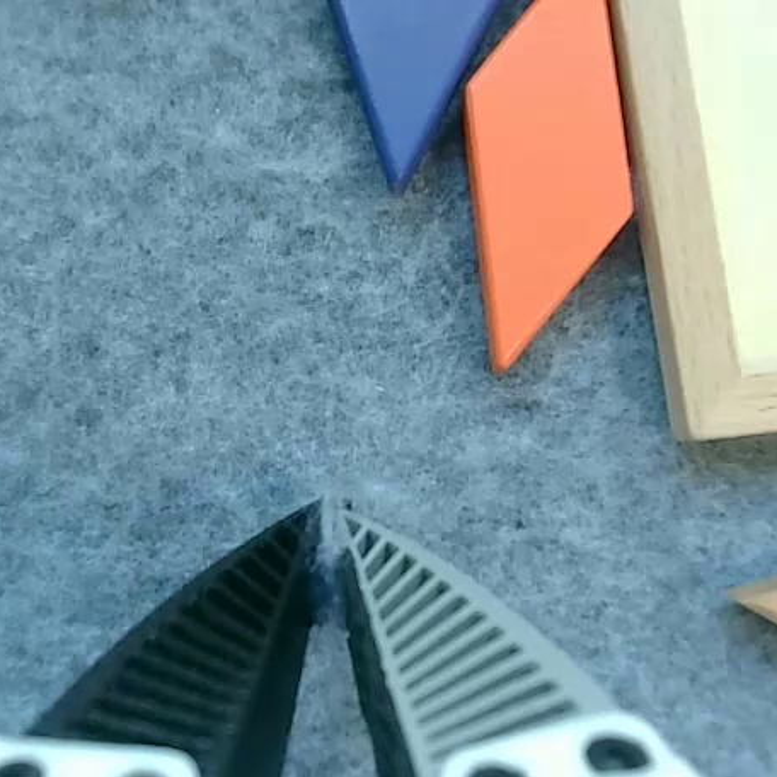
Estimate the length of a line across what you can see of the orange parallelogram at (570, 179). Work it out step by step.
Actual size ≈ 2.5 cm
Opposite edges: (473, 191), (627, 173)
Size in the image = √((627 − 473)² + (191 − 173)²) = 155 px
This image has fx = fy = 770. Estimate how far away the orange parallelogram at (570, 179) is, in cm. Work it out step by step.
Depth = focal length × actual size ÷ size in the image = 770 × 2.5 ÷ 155 = 12.4 cm
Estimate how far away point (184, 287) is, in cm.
13.4
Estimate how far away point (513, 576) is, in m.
0.128
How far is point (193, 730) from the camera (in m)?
0.081
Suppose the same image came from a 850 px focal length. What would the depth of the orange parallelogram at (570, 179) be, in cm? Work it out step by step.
Depth = focal length × actual size ÷ size in the image = 850 × 2.5 ÷ 155 = 13.7 cm
